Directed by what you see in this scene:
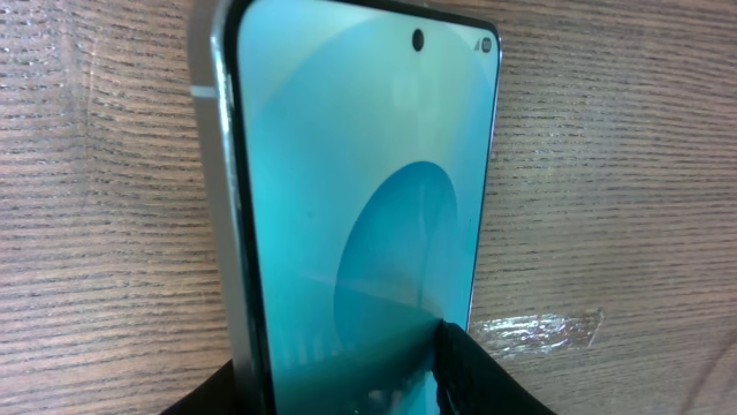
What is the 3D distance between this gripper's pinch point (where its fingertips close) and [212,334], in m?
0.04

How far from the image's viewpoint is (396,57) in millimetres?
70

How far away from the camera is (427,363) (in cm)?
9.4

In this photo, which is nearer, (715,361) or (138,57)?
(138,57)

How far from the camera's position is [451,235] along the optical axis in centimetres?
9.2

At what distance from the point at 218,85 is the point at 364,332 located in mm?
55

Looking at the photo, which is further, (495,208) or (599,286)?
(599,286)

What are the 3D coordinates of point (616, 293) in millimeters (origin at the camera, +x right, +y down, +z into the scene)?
(91, 31, 135)

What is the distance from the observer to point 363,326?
0.08 metres

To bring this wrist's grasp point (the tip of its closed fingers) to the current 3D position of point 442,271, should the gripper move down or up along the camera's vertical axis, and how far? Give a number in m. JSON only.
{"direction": "up", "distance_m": 0.019}

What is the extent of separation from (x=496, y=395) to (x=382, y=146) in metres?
0.05

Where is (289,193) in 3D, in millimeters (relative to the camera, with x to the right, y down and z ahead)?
(-13, -3, 63)

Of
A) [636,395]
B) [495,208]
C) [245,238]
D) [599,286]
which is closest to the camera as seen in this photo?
[245,238]

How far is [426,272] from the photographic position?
0.09m

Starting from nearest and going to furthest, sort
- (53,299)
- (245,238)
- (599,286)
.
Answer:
(245,238), (53,299), (599,286)

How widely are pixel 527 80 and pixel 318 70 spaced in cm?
6.2

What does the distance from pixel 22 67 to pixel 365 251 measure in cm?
7.2

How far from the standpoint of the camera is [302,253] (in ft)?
0.22

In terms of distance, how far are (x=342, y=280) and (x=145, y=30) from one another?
62mm

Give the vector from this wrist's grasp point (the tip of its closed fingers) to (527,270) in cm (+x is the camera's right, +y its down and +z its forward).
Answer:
(5.2, -1.4, 2.4)

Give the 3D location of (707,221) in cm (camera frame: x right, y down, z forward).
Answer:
(12.4, 0.5, 13.6)

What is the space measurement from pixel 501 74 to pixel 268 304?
0.255 ft

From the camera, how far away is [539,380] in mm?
141

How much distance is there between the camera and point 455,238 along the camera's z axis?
3.65 inches

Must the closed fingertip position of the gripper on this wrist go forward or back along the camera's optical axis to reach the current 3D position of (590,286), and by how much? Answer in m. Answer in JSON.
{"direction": "forward", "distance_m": 0.035}

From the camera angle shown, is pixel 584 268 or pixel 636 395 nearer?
pixel 584 268

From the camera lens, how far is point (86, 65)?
7.1 cm
